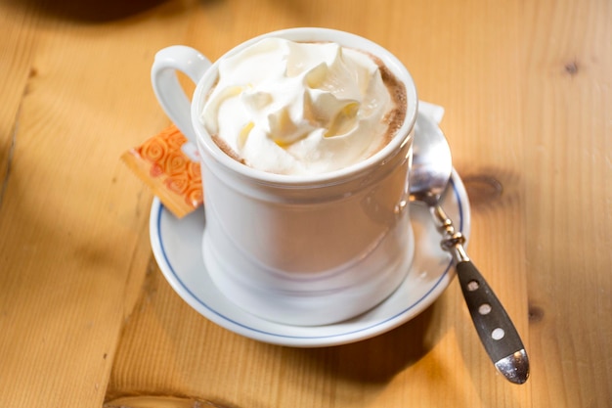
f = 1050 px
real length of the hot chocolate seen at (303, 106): 80 millimeters
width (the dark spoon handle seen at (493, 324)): 14 millimeters
